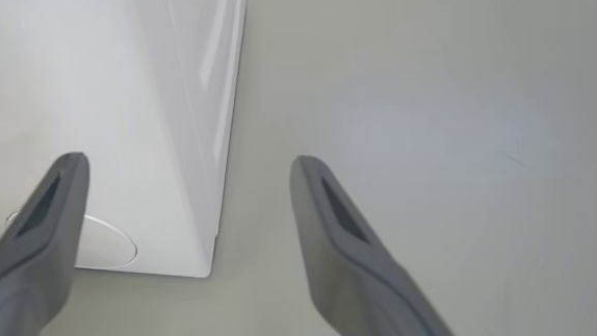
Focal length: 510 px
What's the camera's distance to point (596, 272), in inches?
18.1
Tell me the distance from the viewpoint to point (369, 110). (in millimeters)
558
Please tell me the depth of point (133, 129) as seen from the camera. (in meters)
0.265
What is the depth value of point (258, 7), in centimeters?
65.6
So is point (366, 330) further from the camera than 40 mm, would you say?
Yes
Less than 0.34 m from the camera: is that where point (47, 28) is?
Yes
